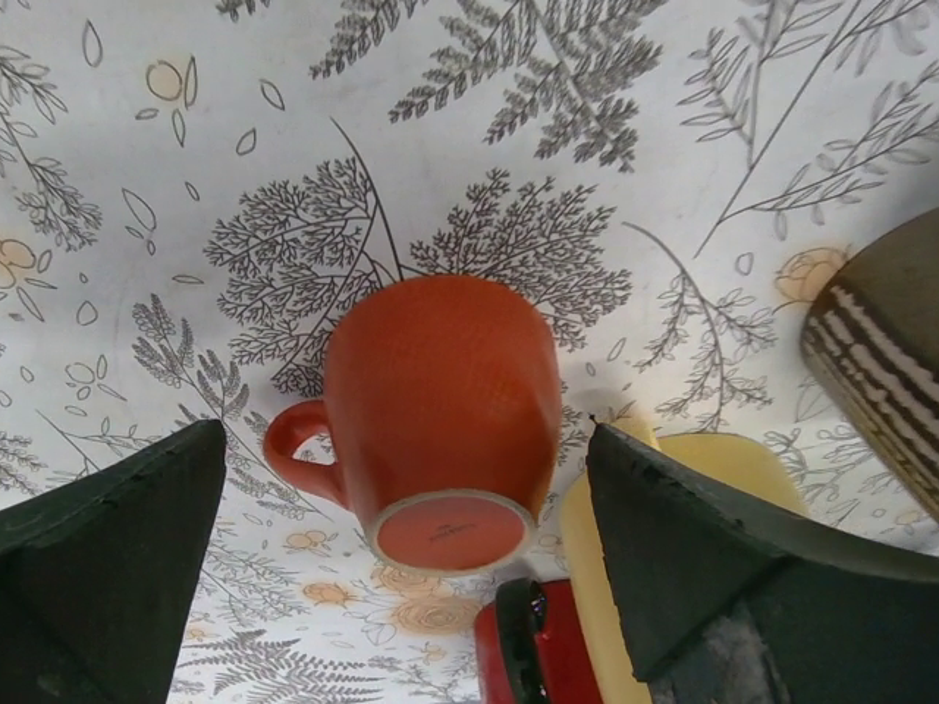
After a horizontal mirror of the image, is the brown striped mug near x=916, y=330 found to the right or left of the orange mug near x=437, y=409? left
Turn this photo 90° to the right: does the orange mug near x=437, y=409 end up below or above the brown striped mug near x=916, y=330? above
